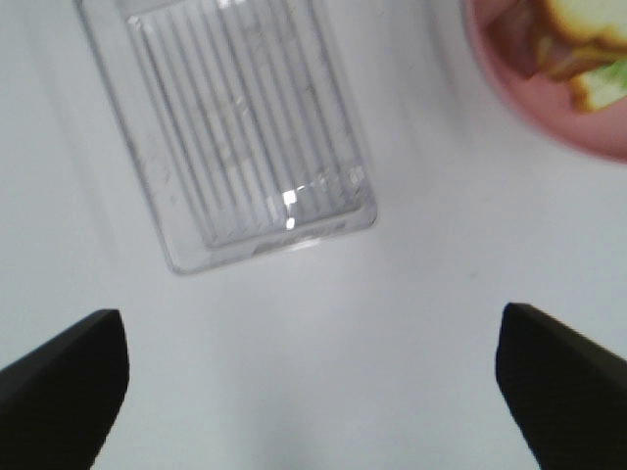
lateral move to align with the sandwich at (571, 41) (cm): right: 14.2
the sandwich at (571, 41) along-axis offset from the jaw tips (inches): 6.8
